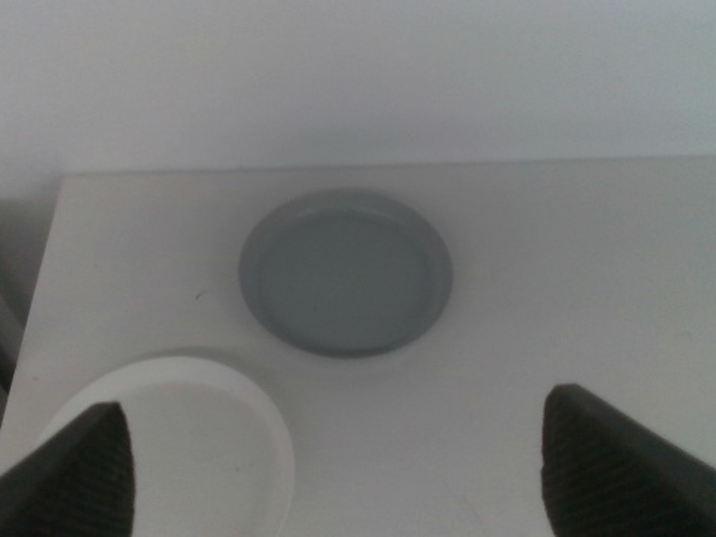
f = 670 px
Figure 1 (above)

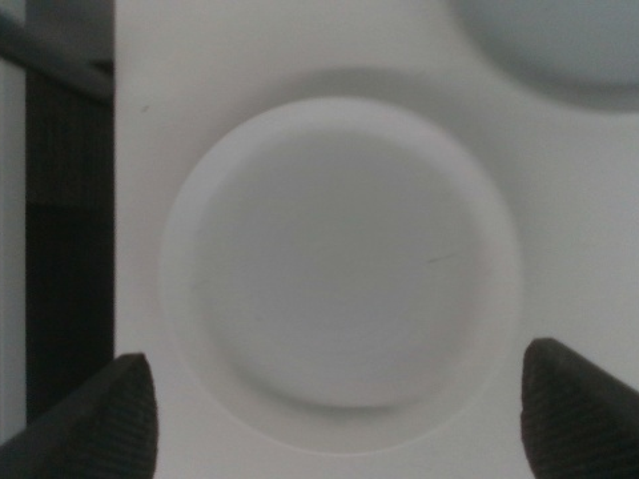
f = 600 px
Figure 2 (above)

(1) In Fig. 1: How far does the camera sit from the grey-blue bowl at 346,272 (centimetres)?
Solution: Approximately 60.5 centimetres.
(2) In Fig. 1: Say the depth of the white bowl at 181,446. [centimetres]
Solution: Roughly 49.7 centimetres.
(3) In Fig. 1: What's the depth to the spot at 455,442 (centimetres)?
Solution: I'd estimate 51.2 centimetres.
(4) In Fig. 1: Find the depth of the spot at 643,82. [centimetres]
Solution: Looks like 63.8 centimetres.
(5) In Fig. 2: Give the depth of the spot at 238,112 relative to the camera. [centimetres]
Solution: Looks like 34.2 centimetres.
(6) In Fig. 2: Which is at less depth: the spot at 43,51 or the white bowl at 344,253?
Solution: The spot at 43,51 is the nearer one.
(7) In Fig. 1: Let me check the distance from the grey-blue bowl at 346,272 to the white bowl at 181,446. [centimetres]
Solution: About 20.8 centimetres apart.
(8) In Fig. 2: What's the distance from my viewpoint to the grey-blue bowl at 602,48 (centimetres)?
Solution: I'd estimate 32.2 centimetres.
